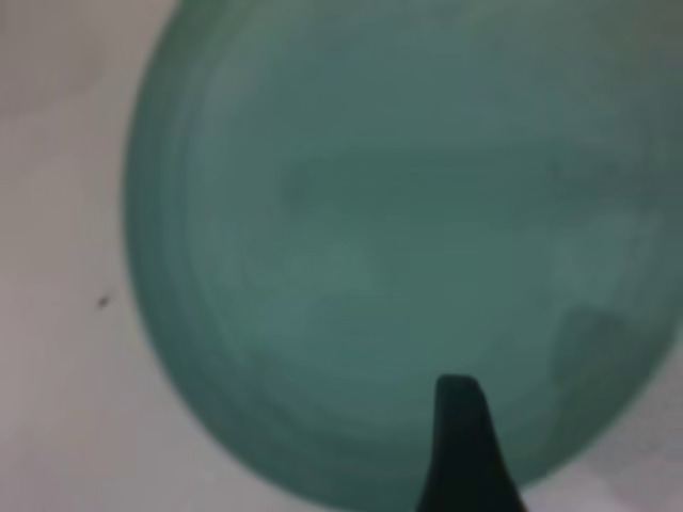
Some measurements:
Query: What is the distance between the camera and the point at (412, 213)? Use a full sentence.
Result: The depth of the point at (412, 213) is 21.4 cm.
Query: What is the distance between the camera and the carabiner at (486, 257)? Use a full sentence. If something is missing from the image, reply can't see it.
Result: can't see it
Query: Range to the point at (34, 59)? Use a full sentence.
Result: Relative to the camera, the point at (34, 59) sits at a depth of 30.6 cm.
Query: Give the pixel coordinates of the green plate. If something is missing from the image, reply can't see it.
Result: (395, 245)
